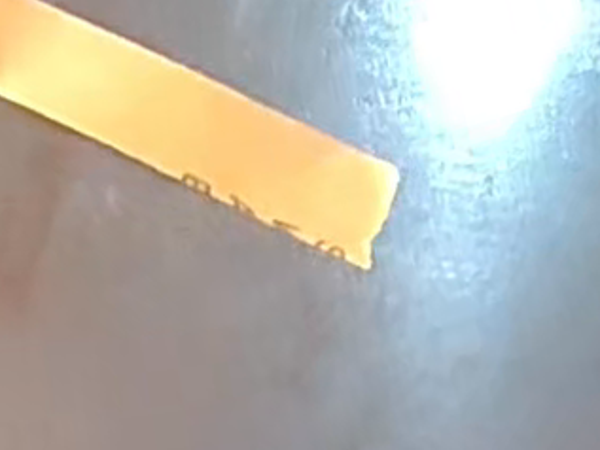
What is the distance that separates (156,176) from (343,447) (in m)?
0.08

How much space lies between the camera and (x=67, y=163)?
13.45 inches

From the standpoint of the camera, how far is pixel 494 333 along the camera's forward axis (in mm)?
342

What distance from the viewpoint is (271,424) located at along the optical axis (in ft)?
1.08

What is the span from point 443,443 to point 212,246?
0.07 meters

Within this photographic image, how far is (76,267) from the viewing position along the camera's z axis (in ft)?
1.11

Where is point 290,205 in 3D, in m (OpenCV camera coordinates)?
(-0.002, -0.005, 0.342)

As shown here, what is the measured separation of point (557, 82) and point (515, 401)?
0.08m

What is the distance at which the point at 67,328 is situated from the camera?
1.095 feet

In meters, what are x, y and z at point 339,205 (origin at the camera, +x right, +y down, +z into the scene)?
(0.010, -0.005, 0.343)

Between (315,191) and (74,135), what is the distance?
63mm

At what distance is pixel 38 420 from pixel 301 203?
0.09m

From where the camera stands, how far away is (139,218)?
1.113ft

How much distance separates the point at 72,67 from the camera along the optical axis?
1.132 feet

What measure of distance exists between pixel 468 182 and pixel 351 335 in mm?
50

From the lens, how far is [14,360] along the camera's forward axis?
1.088ft

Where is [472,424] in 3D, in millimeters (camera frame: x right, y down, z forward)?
(42, 49, 335)

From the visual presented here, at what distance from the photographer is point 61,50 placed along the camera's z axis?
346 mm
